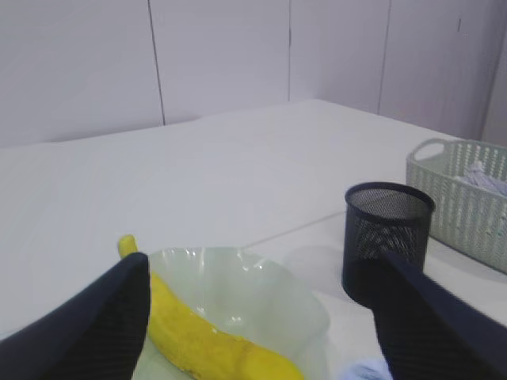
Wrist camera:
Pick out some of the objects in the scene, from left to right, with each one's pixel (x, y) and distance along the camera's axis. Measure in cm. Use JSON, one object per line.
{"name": "yellow banana", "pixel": [192, 343], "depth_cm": 32.1}
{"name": "white bowl", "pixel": [251, 296], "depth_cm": 38.3}
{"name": "black mesh pen holder", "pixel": [382, 218], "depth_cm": 35.7}
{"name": "white plastic basket", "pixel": [471, 220], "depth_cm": 45.1}
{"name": "light purple object", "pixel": [474, 175], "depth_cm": 54.3}

